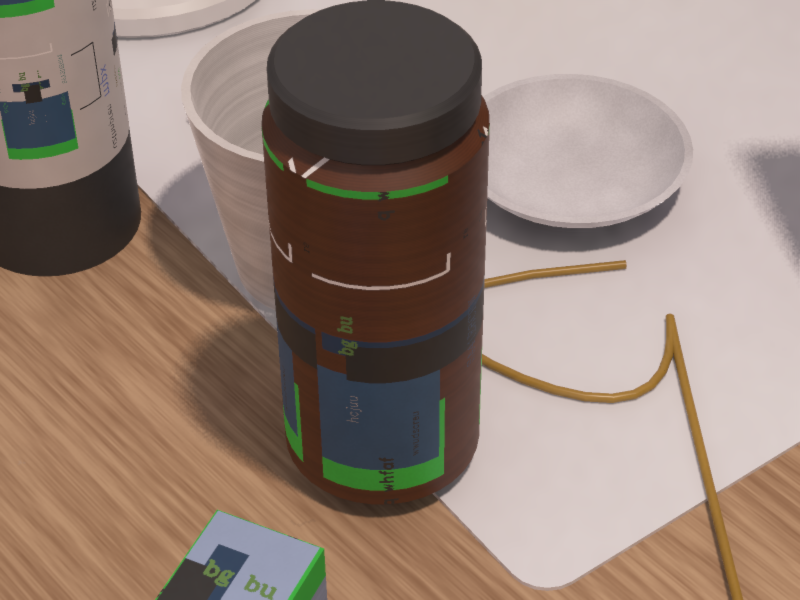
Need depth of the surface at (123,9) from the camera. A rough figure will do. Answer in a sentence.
The distance between the lens and the surface at (123,9) is 72 cm.
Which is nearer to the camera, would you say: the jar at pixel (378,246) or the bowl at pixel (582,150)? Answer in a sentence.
Comparing the jar at pixel (378,246) and the bowl at pixel (582,150), the smaller distance from the camera belongs to the jar.
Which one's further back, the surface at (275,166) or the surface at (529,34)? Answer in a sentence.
From the camera's viewpoint, the farther of the surface at (275,166) and the surface at (529,34) is the surface at (529,34).
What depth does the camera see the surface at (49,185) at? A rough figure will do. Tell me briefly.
The depth of the surface at (49,185) is 60 cm.
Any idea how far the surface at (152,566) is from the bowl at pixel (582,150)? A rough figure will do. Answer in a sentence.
distance from the surface at (152,566) to the bowl at pixel (582,150) is roughly 24 cm
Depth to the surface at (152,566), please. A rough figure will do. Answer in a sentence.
The distance from the camera to the surface at (152,566) is 53 cm.
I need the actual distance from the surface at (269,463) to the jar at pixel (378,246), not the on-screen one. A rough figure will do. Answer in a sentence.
The surface at (269,463) and the jar at pixel (378,246) sit about 12 cm from each other.
